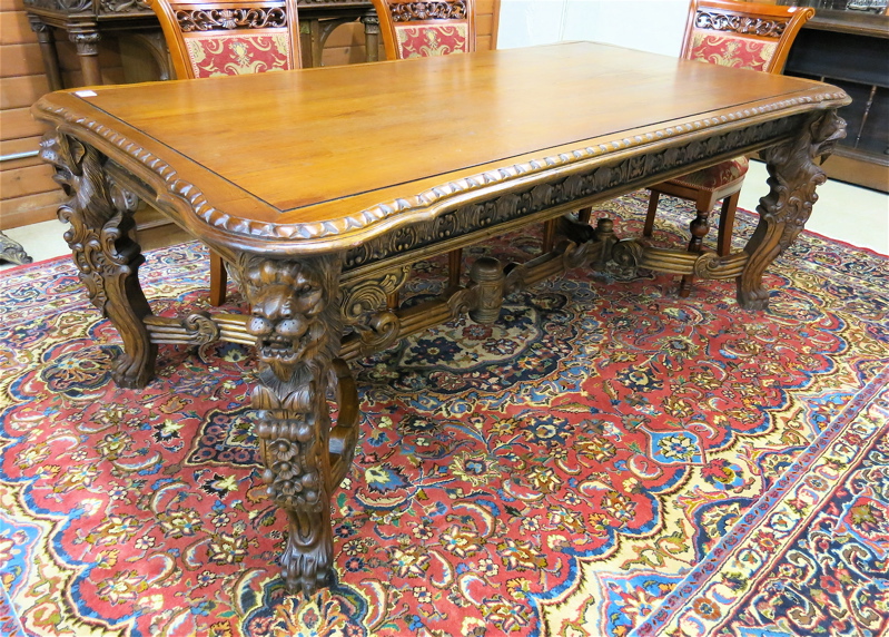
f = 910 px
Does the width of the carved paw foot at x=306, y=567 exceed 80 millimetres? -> Yes.
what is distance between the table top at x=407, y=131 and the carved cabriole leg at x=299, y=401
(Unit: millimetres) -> 782 millimetres.
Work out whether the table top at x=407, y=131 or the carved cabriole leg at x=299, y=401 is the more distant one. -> The table top.
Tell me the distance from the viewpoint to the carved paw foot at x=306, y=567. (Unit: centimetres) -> 223 centimetres.
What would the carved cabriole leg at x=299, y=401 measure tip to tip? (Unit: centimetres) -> 76 centimetres.
